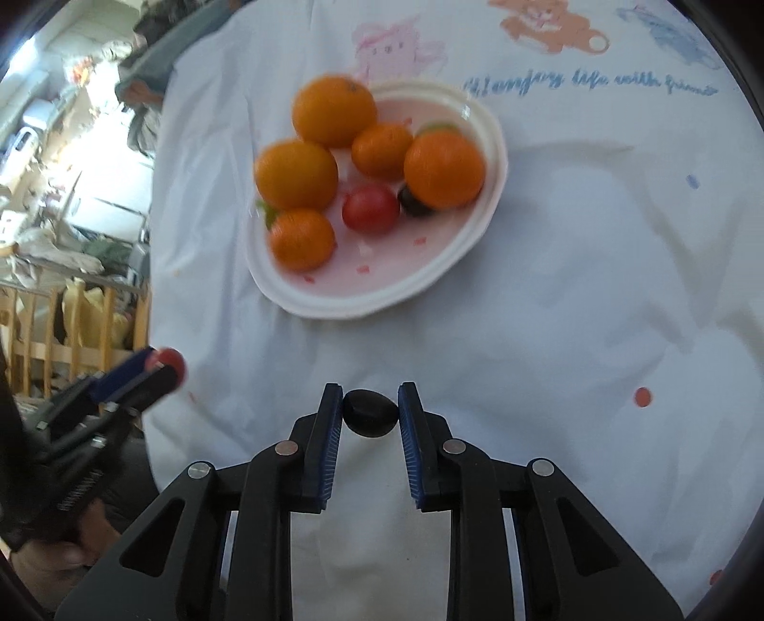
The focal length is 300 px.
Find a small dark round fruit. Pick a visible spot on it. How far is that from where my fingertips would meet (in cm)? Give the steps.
Where the fingertips would meet: pixel (373, 399), depth ≈ 12.9 cm
Small dark round fruit: pixel (370, 414), depth ≈ 11.4 cm
Ahead = object depth - fingertip depth = 11.4 - 12.9 = -1.5 cm
Right of the fingertips ≈ -0.1 cm
Down from the fingertips ≈ 0.3 cm
Total distance = sqrt(ahead^2 + right^2 + down^2) = sqrt((-1.5)^2 + (-0.1)^2 + 0.3^2) = 1.5 cm
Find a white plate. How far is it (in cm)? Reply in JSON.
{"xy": [370, 274], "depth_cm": 18.0}
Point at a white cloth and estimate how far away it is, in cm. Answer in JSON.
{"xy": [614, 274], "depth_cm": 10.8}
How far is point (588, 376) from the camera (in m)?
0.109
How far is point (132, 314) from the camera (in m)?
1.461
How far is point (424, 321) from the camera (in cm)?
15.8
